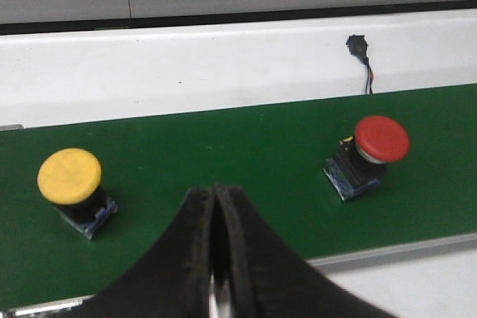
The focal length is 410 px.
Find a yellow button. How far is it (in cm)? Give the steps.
Position in the image: (70, 174)
Opposite edges: (69, 148), (69, 204)
Span in the image = 204 − 148 = 56 px
Real span ≈ 3.7 cm
Distance = focal length × real span / span in the image = 410 × 3.7 / 56 = 27.1 cm
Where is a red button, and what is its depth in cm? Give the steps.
Position in the image: (382, 138)
Opposite edges: (355, 139), (409, 139)
Span in the image = 409 − 355 = 54 px
Real span ≈ 3.7 cm
Distance = focal length × real span / span in the image = 410 × 3.7 / 54 = 28.1 cm
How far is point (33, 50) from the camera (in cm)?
48.6
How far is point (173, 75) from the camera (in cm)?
48.4
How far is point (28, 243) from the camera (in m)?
0.302
